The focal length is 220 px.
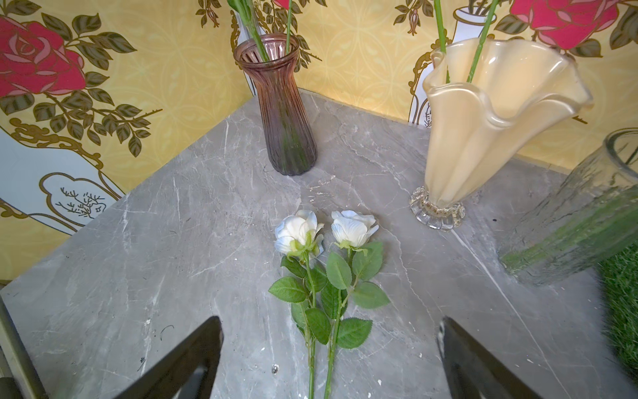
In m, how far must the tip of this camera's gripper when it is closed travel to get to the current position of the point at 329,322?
0.24

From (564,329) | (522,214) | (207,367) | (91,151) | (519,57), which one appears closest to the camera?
(207,367)

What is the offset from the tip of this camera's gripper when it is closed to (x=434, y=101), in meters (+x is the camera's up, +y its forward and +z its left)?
(0.146, 0.136, -0.111)

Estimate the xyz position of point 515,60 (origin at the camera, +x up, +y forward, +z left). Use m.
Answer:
(0.147, 0.252, -0.213)

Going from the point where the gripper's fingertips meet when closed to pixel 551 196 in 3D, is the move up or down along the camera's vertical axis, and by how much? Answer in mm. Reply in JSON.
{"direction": "up", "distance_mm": 55}

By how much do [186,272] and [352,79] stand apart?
1.791 feet

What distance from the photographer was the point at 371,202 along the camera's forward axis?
422 millimetres

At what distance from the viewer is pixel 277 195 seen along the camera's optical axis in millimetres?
449

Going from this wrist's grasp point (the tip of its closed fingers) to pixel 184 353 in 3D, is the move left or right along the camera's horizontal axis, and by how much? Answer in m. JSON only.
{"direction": "left", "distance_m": 0.047}

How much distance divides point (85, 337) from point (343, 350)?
37.8 cm

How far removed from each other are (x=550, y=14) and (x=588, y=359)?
44.3cm

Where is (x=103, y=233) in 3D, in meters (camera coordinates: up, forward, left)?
(-0.059, 0.433, 0.431)

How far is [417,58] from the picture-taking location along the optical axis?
1.537 ft

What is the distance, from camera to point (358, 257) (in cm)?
33.9

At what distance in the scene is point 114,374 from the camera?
0.983 feet

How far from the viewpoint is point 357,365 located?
28.4cm

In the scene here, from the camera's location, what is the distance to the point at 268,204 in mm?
438

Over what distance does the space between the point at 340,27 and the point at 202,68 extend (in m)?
0.36

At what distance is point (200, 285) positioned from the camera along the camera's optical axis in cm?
35.9

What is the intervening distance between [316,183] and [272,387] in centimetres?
31.1

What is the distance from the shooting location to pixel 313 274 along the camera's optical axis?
1.140ft

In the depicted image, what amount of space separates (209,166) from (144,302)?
0.28 meters

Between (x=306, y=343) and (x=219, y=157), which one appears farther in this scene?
(x=219, y=157)

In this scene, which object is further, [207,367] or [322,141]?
[322,141]

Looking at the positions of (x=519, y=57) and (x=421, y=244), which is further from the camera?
(x=421, y=244)

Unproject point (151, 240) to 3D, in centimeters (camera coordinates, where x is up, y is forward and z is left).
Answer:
(-6.9, 41.4, 32.3)

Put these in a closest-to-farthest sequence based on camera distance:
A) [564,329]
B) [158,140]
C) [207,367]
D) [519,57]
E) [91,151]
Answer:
[207,367] < [519,57] < [564,329] < [91,151] < [158,140]
